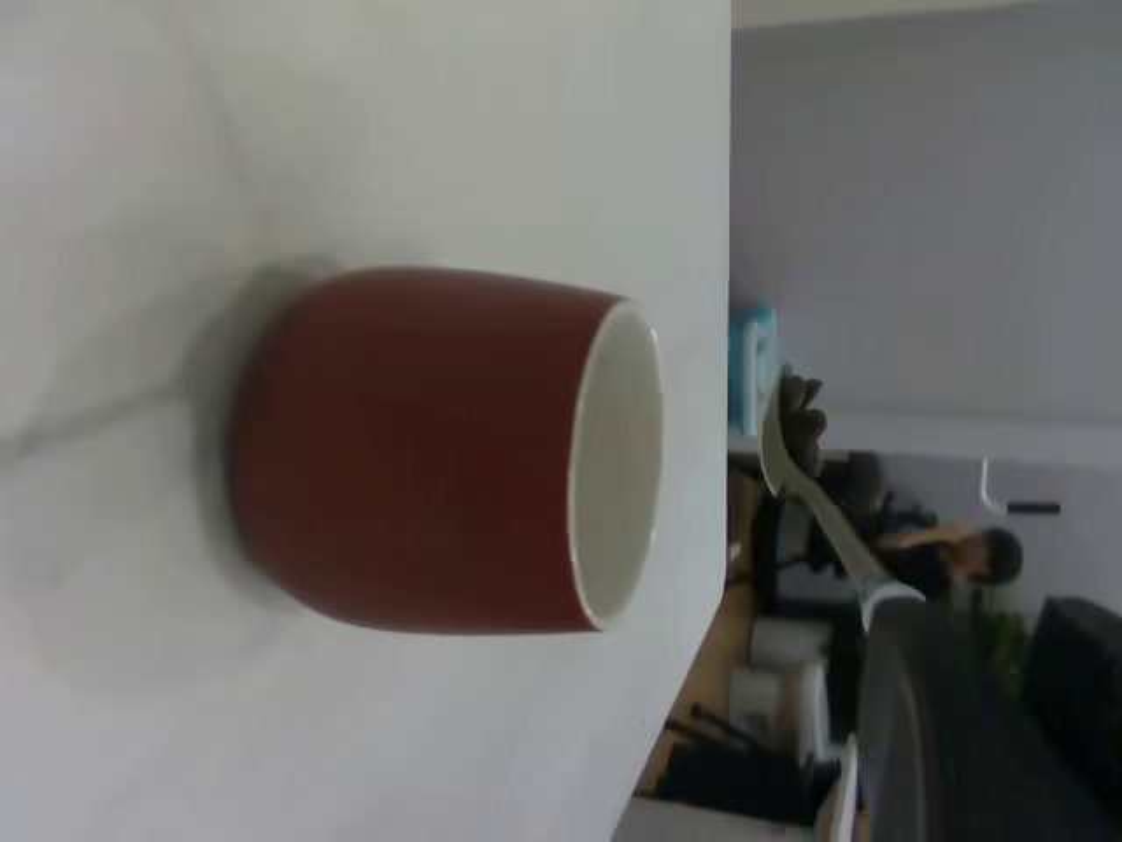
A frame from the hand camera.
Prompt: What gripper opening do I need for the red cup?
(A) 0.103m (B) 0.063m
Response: (A)

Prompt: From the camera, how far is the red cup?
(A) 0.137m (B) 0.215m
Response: (B)

